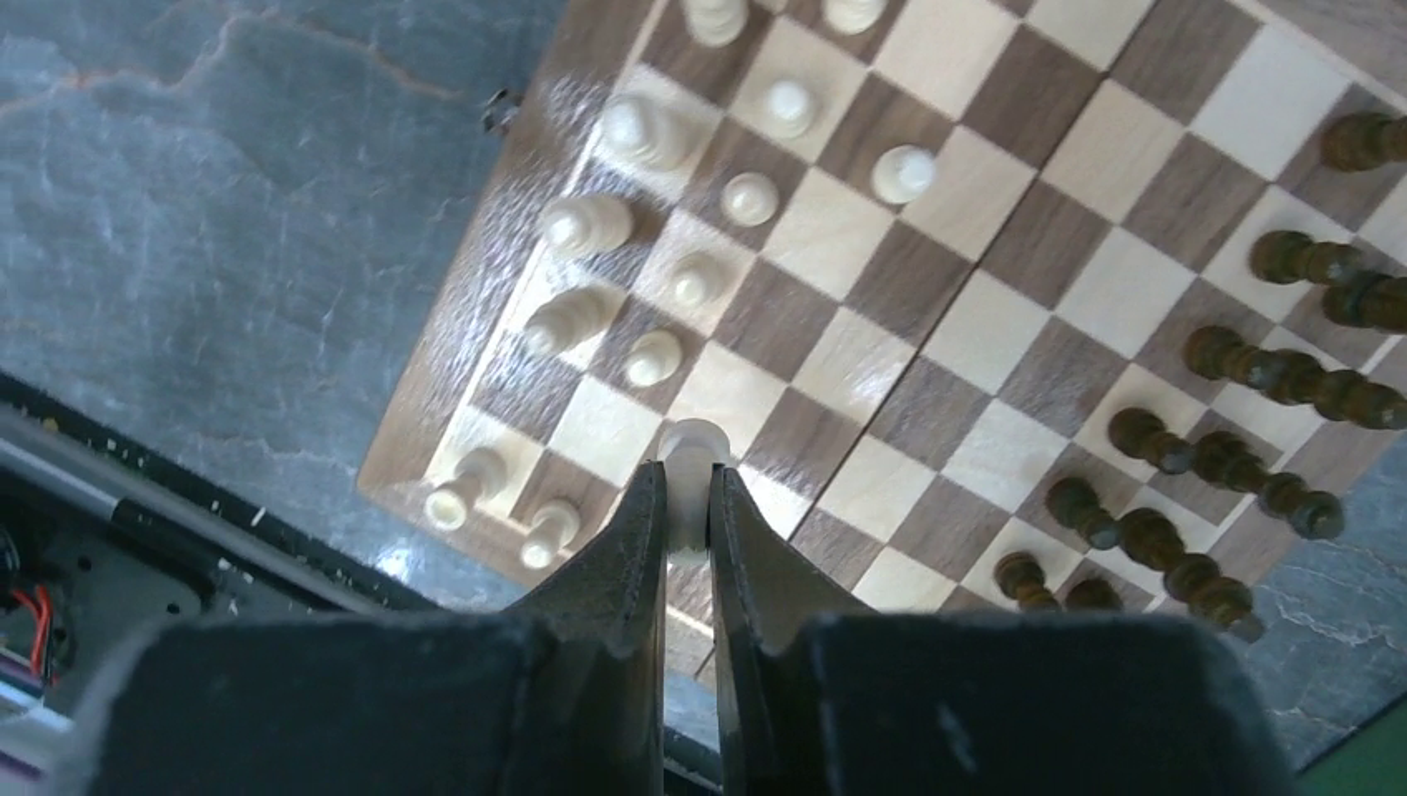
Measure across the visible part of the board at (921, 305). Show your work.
Real size ≈ 27.3 cm
Edges: (437, 305), (1316, 305)
Apparent size = 1316 - 437 = 879 px
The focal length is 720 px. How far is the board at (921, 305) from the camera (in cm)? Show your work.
Depth = focal length × real size / apparent size = 720 × 27.3 / 879 = 22.4 cm
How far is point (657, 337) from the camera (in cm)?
23.1
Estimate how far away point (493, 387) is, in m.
0.241
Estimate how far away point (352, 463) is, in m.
0.281
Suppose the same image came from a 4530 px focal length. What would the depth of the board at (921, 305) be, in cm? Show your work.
Depth = focal length × real size / apparent size = 4530 × 27.3 / 879 = 140.7 cm
